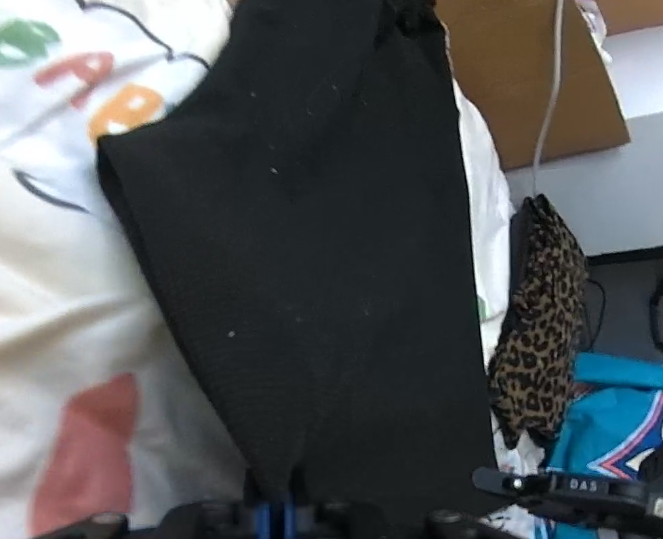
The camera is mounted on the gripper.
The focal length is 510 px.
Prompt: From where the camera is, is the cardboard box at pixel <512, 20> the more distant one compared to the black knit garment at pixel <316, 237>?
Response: yes

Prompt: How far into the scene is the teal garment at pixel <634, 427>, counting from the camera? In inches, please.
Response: 23.3

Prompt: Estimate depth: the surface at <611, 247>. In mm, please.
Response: 714

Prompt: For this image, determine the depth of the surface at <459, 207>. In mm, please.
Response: 417

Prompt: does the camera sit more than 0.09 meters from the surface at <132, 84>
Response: yes

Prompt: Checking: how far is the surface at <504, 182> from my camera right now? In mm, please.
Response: 644

